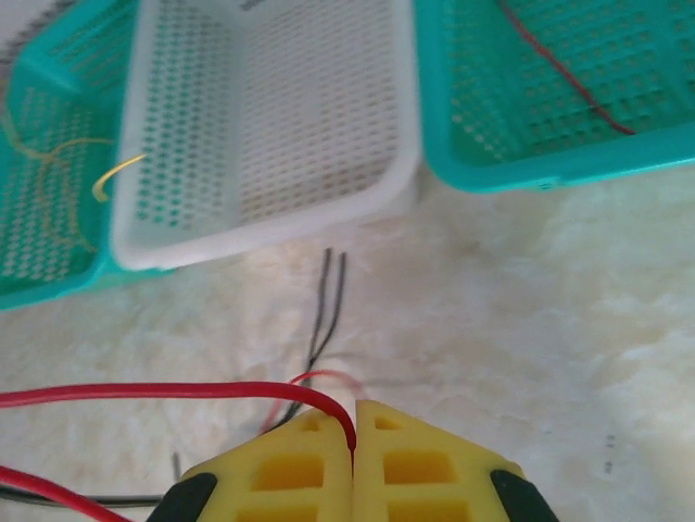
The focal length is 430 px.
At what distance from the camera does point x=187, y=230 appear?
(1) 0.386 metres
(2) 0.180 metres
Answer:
1
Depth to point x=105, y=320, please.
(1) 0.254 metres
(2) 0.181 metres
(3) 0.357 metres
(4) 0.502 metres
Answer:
4
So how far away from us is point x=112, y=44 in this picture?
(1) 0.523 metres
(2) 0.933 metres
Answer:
1
